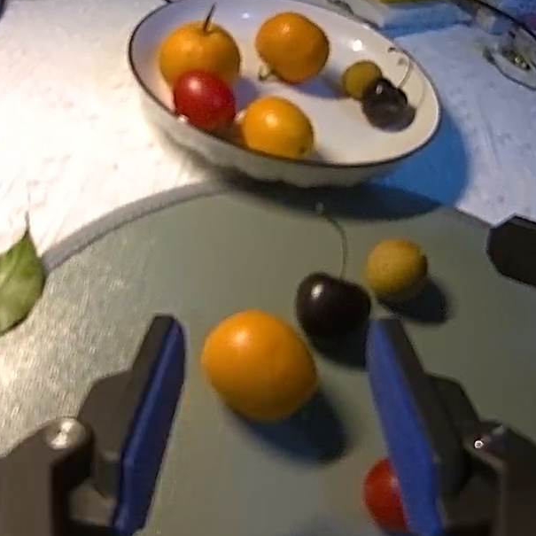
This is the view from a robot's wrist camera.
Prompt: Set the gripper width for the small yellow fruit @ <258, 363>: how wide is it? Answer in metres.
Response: 0.036 m.

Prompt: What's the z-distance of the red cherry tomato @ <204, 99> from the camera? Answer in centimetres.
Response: 25.1 cm.

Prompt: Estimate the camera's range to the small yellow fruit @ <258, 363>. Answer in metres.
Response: 0.158 m.

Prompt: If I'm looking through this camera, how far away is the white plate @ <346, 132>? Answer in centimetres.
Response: 30.1 cm.

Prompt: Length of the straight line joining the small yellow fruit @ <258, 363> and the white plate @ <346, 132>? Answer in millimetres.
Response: 173 mm.

